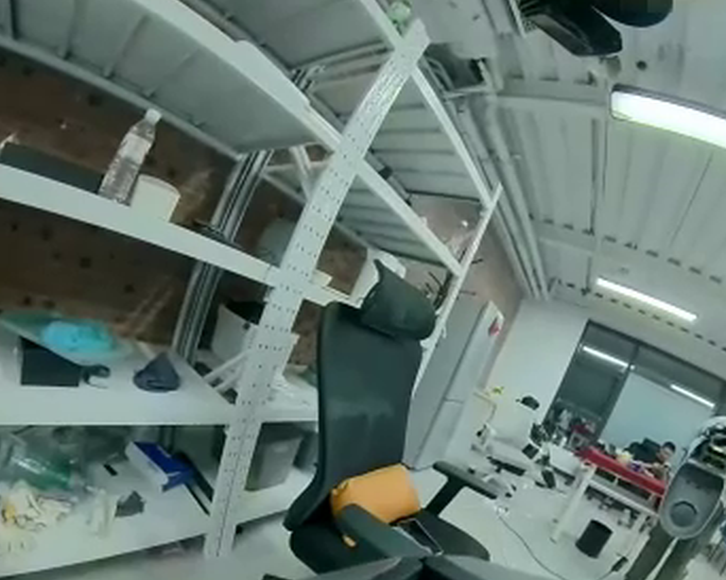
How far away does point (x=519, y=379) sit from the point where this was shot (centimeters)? 413.3 cm
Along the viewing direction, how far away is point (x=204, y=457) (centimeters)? 122.2 cm
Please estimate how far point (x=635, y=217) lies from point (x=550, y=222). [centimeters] 96.8 cm
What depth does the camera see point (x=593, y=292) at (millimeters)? 3887 mm
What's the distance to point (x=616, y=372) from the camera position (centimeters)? 354.9 cm
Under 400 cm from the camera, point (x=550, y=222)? yes
